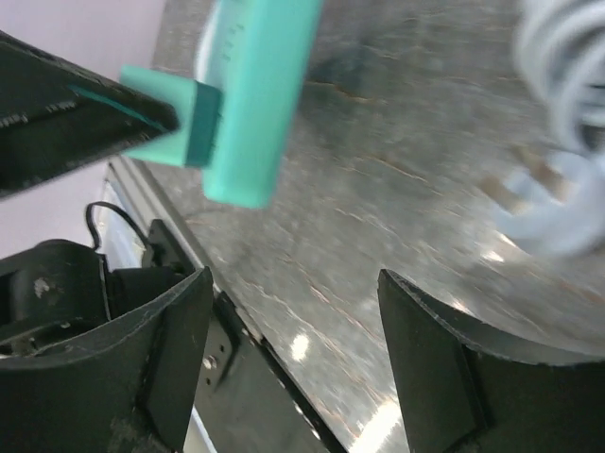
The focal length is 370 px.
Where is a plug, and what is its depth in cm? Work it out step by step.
Pixel: (546, 207)
Edges: (542, 158), (542, 255)
Size in the image = 255 - 158 = 97 px
Real size ≈ 3.6 cm
Distance = focal length × real size / size in the image = 370 × 3.6 / 97 = 13.7 cm
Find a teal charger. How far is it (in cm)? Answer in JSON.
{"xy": [236, 113], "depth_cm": 16.8}
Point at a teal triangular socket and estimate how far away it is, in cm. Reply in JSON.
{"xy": [194, 99], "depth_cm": 17.1}
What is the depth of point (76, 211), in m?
0.585
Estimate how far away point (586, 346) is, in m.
0.138
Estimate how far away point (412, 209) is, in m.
0.193
